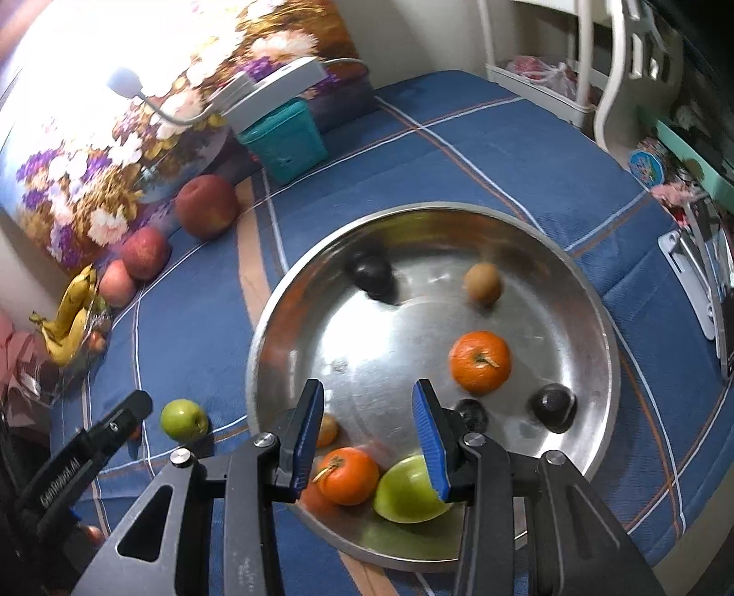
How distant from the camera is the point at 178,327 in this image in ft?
0.836

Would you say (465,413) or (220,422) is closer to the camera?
(465,413)

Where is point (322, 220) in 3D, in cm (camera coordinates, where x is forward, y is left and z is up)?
(24.8, 4.0, 8.8)

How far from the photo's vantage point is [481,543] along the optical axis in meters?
0.039

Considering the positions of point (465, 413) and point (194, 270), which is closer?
point (465, 413)

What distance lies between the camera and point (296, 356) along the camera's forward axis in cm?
19.5

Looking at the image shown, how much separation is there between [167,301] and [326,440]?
0.261 metres

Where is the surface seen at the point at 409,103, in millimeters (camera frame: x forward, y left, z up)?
(307, -61, 294)

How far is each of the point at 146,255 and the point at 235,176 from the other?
6.42 inches

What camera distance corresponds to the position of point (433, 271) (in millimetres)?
199

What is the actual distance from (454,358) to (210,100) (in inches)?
12.36

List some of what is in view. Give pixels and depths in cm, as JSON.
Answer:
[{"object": "small brown fruit", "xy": [482, 281], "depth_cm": 16.7}, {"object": "steel bowl", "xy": [597, 321], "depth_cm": 12.5}]

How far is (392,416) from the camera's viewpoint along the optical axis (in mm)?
172

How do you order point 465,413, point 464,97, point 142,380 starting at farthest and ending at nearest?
point 464,97
point 142,380
point 465,413

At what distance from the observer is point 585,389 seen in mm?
128

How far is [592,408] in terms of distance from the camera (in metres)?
0.117

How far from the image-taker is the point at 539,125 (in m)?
0.237

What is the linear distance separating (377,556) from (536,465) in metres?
0.106
